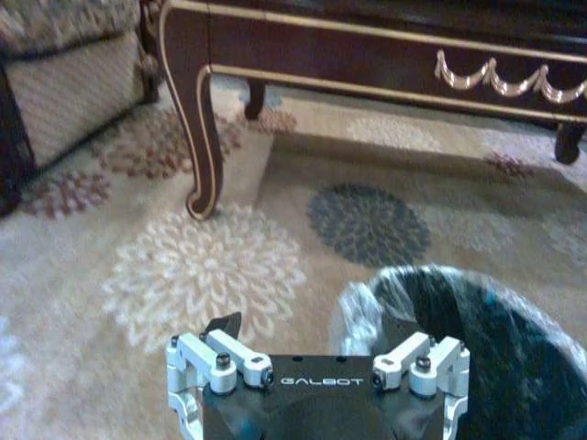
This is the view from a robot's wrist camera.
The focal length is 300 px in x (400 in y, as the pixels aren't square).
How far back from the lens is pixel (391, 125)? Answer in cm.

154.3 cm.

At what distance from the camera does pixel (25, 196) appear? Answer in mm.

842 mm.

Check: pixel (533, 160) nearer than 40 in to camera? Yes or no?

No.

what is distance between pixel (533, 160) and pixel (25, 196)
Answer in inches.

78.6 in.

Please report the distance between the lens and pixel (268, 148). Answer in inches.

47.5 in.

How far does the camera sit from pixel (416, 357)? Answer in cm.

12.9 cm.

